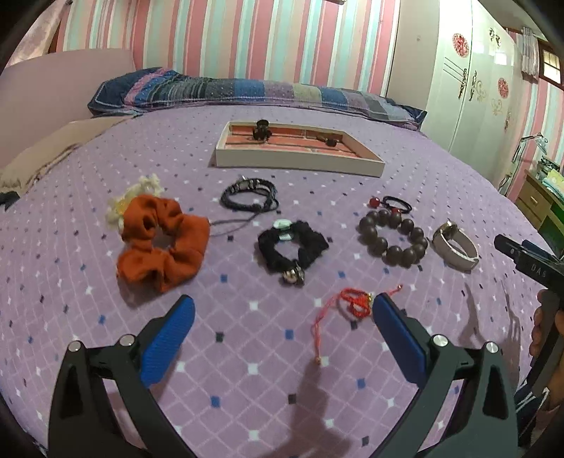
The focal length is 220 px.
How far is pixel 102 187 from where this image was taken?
272 mm

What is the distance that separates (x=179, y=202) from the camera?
0.848 feet

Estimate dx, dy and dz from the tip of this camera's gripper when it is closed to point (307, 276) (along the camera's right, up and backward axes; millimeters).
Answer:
(23, -6, -63)

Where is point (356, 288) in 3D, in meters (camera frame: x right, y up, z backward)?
(0.068, -0.052, -0.187)

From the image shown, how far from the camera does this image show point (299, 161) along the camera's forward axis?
0.373m

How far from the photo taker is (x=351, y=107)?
1.108m

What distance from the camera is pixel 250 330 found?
0.150 meters

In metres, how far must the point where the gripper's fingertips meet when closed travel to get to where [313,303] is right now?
0.055

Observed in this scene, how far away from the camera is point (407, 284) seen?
19.5 centimetres

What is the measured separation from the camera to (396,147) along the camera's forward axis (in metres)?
0.682

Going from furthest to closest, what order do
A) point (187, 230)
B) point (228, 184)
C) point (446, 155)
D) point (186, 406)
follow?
point (446, 155), point (228, 184), point (187, 230), point (186, 406)

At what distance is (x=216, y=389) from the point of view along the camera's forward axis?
0.115 metres

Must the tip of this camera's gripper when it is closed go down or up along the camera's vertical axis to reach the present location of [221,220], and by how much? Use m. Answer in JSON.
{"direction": "up", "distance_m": 0.047}

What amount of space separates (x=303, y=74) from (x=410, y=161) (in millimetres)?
1401

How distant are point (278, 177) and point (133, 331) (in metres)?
0.296

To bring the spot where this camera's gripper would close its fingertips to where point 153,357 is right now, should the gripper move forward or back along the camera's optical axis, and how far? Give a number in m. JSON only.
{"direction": "back", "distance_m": 0.069}

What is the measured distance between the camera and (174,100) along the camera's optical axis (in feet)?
3.017

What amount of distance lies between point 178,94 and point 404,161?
1144 millimetres

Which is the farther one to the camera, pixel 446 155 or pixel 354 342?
pixel 446 155

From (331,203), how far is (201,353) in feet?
0.801

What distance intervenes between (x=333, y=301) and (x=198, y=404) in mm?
136

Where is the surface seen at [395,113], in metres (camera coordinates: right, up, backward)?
(0.787, 0.822, -1.199)

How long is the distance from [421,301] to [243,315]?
0.564 feet

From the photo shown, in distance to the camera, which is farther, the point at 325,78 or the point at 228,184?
the point at 325,78

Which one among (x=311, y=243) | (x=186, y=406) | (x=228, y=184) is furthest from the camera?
(x=228, y=184)

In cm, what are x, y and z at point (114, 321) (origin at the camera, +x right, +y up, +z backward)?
(-13.8, -7.4, -12.7)

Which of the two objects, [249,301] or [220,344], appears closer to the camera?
[220,344]
